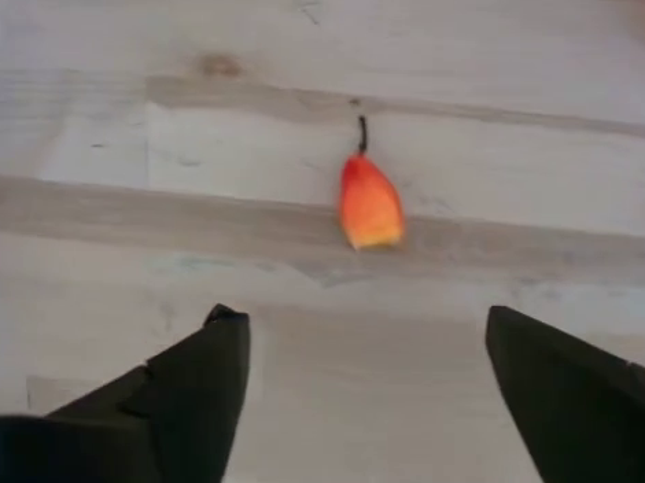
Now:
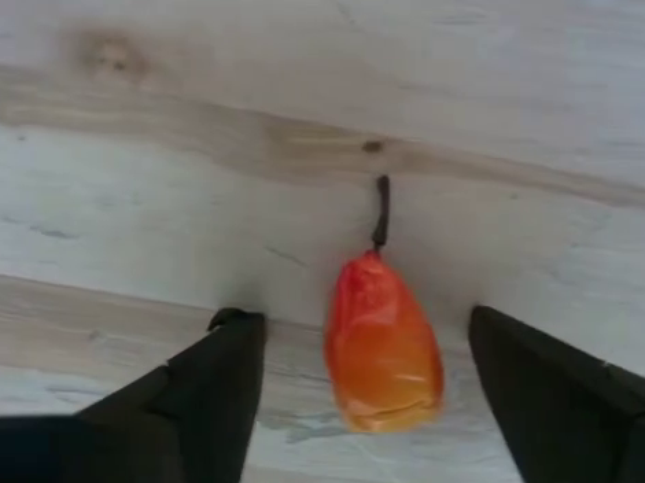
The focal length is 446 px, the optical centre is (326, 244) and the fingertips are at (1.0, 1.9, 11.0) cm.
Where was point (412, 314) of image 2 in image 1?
[382, 181]
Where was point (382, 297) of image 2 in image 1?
[365, 173]
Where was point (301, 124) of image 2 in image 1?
[317, 93]
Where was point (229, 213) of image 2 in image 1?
[283, 144]
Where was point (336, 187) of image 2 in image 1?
[339, 126]
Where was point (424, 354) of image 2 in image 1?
[390, 203]
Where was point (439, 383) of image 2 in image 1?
[401, 221]
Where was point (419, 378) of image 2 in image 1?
[388, 217]
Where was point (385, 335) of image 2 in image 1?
[369, 191]
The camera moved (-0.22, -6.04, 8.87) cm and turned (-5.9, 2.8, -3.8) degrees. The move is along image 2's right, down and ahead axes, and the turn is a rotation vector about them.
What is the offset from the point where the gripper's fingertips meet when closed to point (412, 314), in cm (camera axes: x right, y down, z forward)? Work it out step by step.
In image 1: (382, 181)
Lens distortion: small
Corrected for the turn = (382, 181) rotated by (5.9, -2.8, 3.8) degrees = (366, 137)
Shift in y = 137 - 314 = -177 px
Pixels from centre = 137 - 244 = -107 px
Depth = (focal length · move down - pixels from centre · move ahead) / shift = (446 · (-6.04) - (-107) · 8.87) / (-177) = (-2693.84 - (-949.09)) / (-177) = -1744.75 / (-177) = 9.9 cm
Right of the camera = (x - centre x) · depth / focal length = (412 - 326) · 9.9 / 446 = 1.9 cm
Down from the camera = (y - centre y) · depth / focal length = (314 - 244) · 9.9 / 446 = 1.6 cm
Offset = (right, down, depth) - fingertips = (1.9, 1.6, 9.9) - (1.0, 1.9, 11.0) = (0.9, -0.3, -1.1) cm
Between the fingers? yes
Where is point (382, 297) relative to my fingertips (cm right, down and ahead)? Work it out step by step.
In image 1: (365, 173)
Lens distortion: small
Corrected for the turn = (365, 173) rotated by (5.9, -2.8, 3.8) degrees = (350, 127)
Shift in y = 127 - 297 = -170 px
Pixels from centre = 127 - 244 = -117 px
Depth = (focal length · move down - pixels from centre · move ahead) / shift = (446 · (-6.04) - (-117) · 8.87) / (-170) = (-2693.84 - (-1037.79)) / (-170) = -1656.05 / (-170) = 9.7 cm
Right of the camera = (x - centre x) · depth / focal length = (382 - 326) · 9.7 / 446 = 1.2 cm
Down from the camera = (y - centre y) · depth / focal length = (297 - 244) · 9.7 / 446 = 1.2 cm
Offset = (right, down, depth) - fingertips = (1.2, 1.2, 9.7) - (1.0, 1.9, 11.0) = (0.2, -0.7, -1.3) cm
Between the fingers? maybe
